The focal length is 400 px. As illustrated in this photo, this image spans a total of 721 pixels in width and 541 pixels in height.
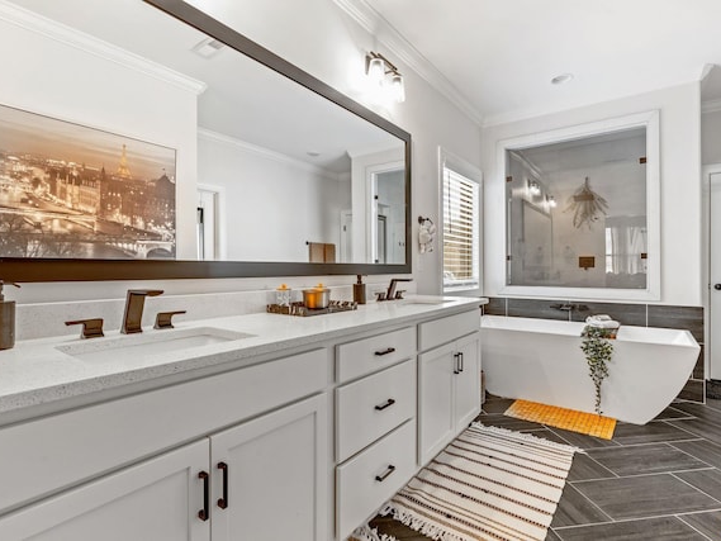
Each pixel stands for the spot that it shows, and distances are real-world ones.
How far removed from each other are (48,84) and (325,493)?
155 centimetres

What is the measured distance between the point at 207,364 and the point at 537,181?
13.3 ft

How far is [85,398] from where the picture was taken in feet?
2.66

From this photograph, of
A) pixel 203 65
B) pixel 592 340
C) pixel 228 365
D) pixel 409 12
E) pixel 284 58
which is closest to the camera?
pixel 228 365

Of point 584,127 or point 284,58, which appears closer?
point 284,58

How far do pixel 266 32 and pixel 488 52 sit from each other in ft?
6.20

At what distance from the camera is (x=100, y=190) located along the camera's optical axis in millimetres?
1313

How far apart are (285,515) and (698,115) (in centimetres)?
419

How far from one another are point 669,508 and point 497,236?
9.17ft

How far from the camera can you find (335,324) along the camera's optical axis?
4.95 feet

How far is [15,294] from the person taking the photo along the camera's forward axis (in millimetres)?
1163

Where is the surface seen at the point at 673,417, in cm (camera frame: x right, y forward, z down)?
(237, 299, 111)

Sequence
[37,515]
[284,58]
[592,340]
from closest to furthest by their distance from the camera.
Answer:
1. [37,515]
2. [284,58]
3. [592,340]

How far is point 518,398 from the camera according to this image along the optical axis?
3375mm

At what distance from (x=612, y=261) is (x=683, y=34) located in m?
1.86

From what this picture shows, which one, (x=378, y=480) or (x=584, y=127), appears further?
(x=584, y=127)

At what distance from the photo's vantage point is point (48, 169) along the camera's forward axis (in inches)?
47.5

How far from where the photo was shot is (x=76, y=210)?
1.26 meters

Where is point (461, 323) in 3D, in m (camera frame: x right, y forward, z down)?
(0.62, 2.42, 0.32)

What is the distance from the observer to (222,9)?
1.70 m

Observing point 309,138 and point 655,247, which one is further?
point 655,247

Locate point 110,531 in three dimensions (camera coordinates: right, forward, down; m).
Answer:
(-0.52, 0.84, 0.54)

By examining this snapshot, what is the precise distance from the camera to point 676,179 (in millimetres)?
3387
